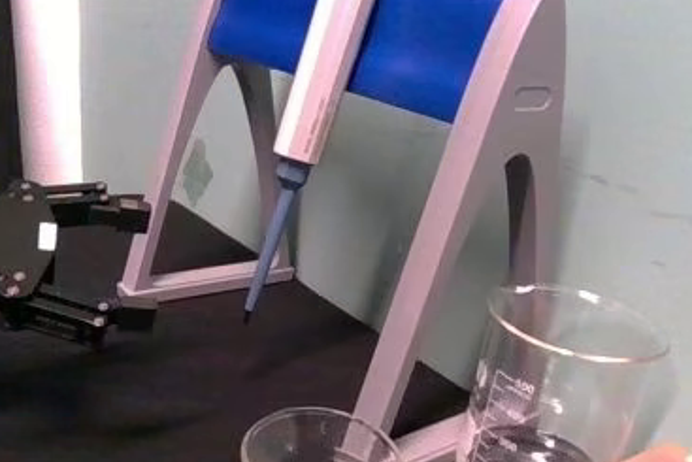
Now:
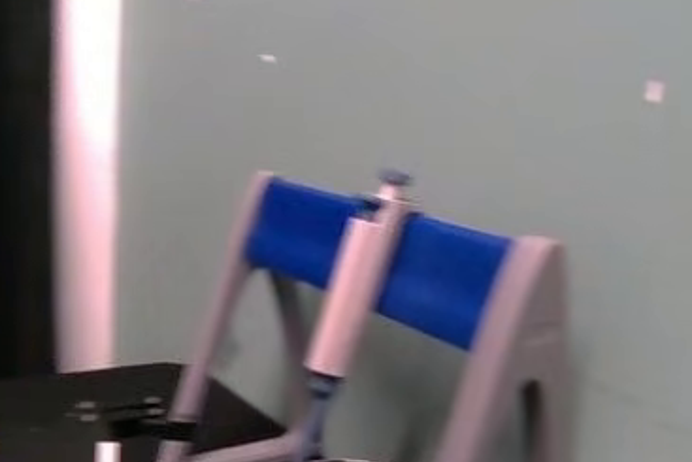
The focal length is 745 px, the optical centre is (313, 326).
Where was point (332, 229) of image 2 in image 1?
[304, 2]
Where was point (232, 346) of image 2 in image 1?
[202, 169]
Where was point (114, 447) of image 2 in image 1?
[56, 229]
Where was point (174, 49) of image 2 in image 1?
out of view
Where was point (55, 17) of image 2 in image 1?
out of view
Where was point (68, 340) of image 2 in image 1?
[34, 176]
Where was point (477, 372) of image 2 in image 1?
[461, 142]
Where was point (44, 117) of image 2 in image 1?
out of view
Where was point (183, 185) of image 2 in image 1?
out of view
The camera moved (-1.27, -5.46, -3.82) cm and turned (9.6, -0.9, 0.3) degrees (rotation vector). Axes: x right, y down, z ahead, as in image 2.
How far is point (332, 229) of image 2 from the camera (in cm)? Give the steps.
Match in image 1: (304, 2)
Lens distortion: small
With the camera's turn undone = (304, 2) rotated by (-9.6, 0.9, -0.3) degrees = (315, 142)
Disparity in y = 142 - 229 = -87 px
Pixels from centre = 142 - 326 = -184 px
Depth = (focal length * move down - pixels from centre * move ahead) / disparity = (745 * (-5.46) - (-184) * (-3.82)) / (-87) = (-4067.7 - 702.88) / (-87) = -4770.58 / (-87) = 54.8 cm
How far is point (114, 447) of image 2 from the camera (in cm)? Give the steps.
Match in image 1: (56, 229)
Lens distortion: small
With the camera's turn undone = (56, 229) rotated by (-9.6, 0.9, -0.3) degrees = (71, 356)
Disparity in y = 356 - 447 = -91 px
Pixels from centre = 356 - 326 = 30 px
Depth = (focal length * move down - pixels from centre * move ahead) / disparity = (745 * (-5.46) - 30 * (-3.82)) / (-91) = (-4067.7 - (-114.6)) / (-91) = -3953.1 / (-91) = 43.4 cm
